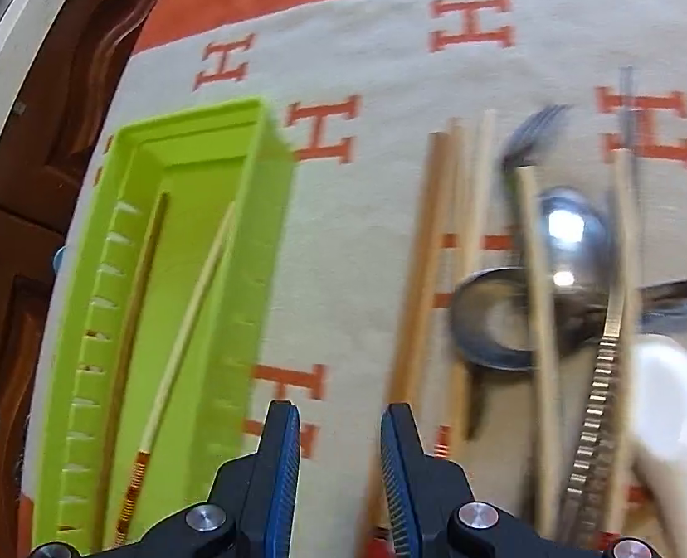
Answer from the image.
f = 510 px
Q: For this image, determine the depth of the spot at (129,517). Use mm.
A: 260 mm
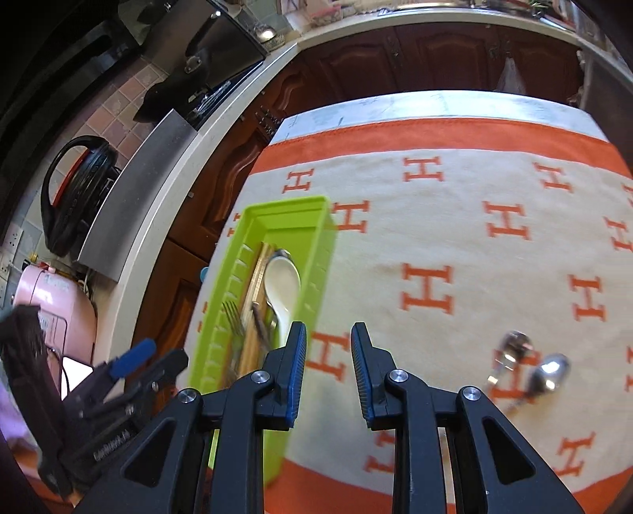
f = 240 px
Q: For this image, determine the depth of the spot at (437,330). Use mm.
A: 186 mm
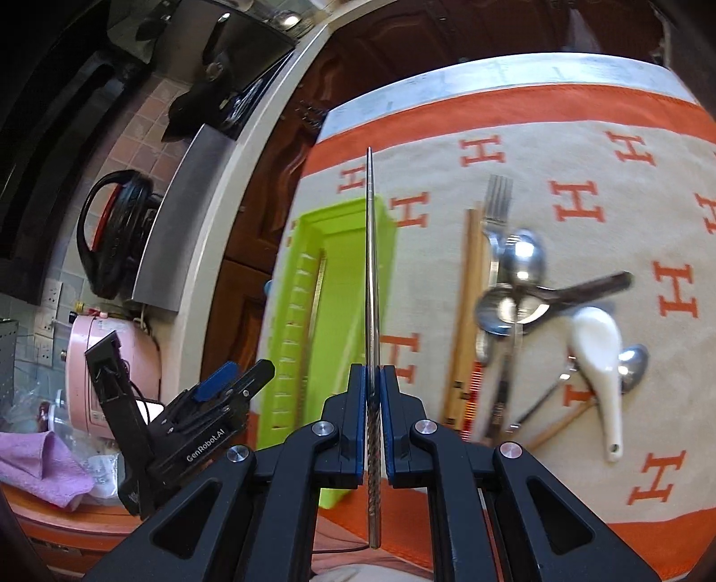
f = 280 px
Q: For this image, determine the depth of the spot at (343,233). Use mm.
A: 321 mm
